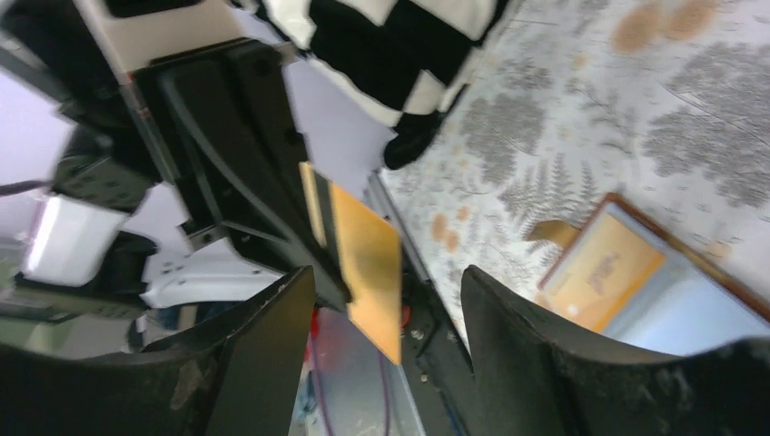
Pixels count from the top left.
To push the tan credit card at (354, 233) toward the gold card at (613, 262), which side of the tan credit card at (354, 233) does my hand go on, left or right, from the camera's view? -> left
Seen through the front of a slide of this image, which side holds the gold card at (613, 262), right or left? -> right
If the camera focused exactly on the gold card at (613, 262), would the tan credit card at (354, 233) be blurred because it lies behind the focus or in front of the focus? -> in front of the focus
